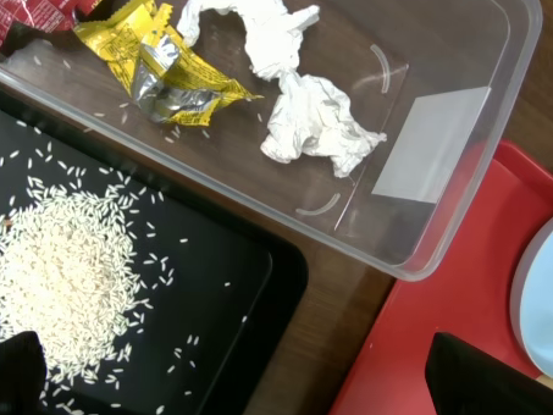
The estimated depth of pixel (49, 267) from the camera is 0.24 m.
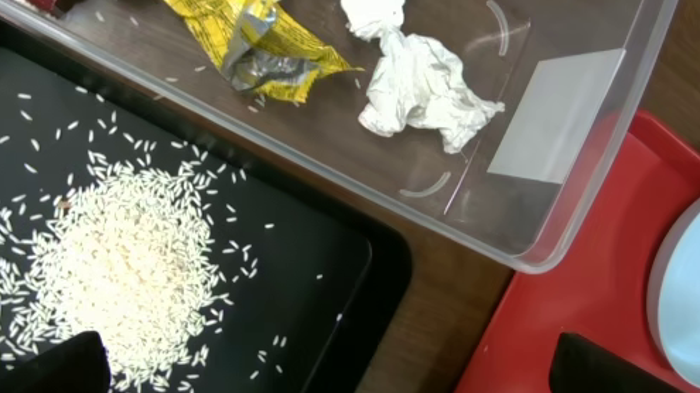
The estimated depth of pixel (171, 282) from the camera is 0.26 m.
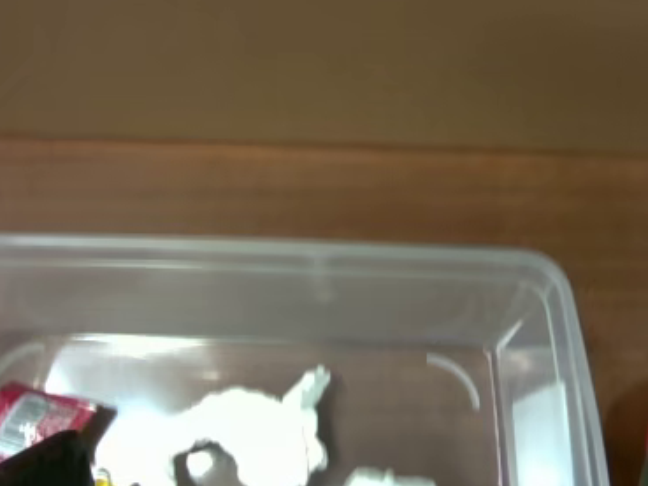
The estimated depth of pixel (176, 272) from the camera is 0.25 m.
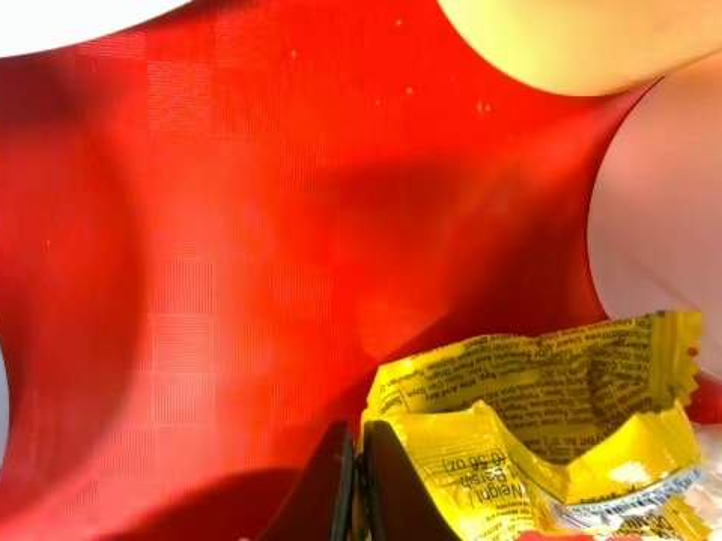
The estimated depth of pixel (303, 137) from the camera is 0.10 m.
